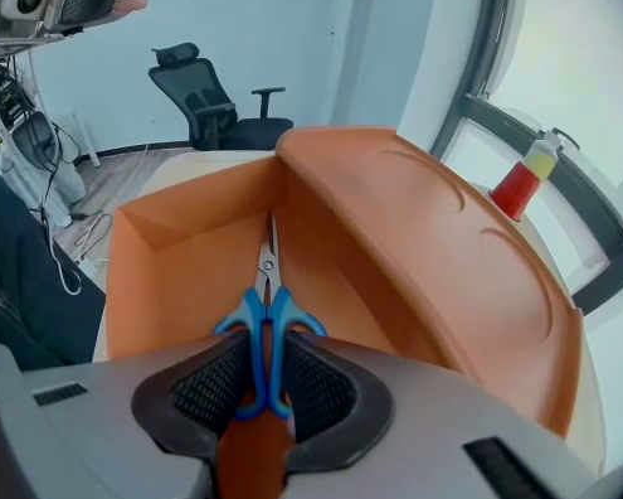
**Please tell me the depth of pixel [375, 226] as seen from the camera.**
10.1 centimetres

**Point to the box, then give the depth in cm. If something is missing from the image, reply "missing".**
[175, 252], 12.7 centimetres

